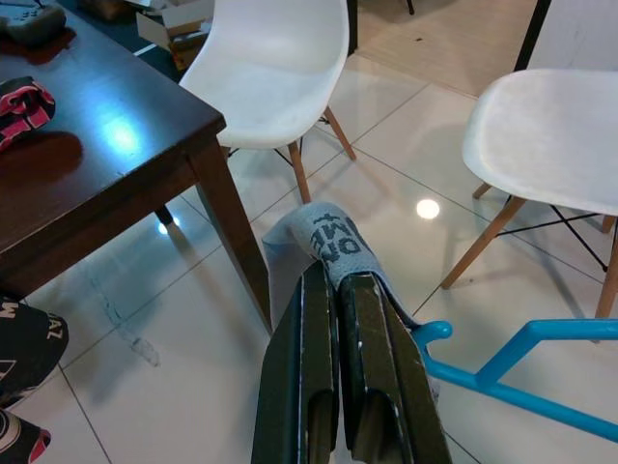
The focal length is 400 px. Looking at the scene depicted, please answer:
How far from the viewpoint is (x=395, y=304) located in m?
0.094

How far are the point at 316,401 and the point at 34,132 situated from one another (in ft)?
1.735

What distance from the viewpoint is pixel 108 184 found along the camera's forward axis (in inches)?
15.12

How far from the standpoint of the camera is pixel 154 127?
1.417 ft

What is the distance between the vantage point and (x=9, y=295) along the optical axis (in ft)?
1.269

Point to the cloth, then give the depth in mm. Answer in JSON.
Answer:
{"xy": [333, 243], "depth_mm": 99}

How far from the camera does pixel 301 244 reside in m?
0.113

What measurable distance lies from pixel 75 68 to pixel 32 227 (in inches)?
11.66

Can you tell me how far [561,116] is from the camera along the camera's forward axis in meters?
0.833

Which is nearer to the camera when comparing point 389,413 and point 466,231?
point 389,413

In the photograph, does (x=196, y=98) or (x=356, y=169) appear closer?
(x=196, y=98)

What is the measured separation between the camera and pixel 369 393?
66 millimetres

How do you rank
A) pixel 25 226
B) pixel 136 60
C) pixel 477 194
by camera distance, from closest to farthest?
pixel 25 226 → pixel 136 60 → pixel 477 194

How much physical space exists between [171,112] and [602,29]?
1098 millimetres

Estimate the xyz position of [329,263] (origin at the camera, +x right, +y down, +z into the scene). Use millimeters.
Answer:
(4, 8, 94)

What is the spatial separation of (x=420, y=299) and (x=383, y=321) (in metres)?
0.980

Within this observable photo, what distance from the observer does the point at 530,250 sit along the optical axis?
106.8 cm

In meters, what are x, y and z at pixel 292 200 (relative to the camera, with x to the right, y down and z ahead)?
(-0.071, -0.097, 1.238)
